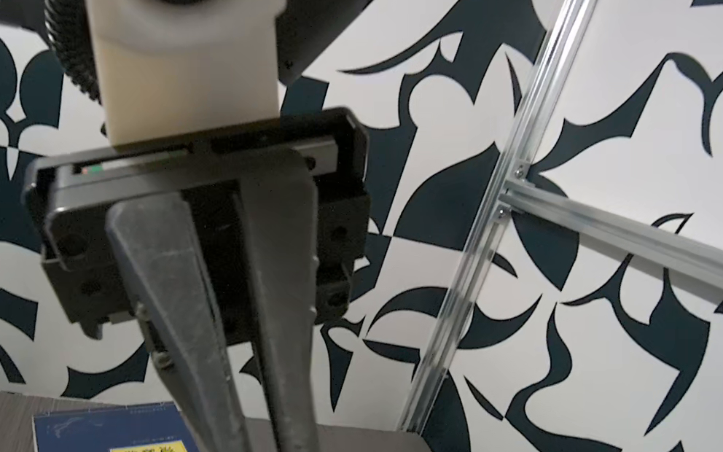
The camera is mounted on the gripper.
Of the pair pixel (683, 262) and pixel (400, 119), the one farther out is pixel (400, 119).
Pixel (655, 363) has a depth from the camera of 572mm.
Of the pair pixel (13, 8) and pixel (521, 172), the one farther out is pixel (521, 172).
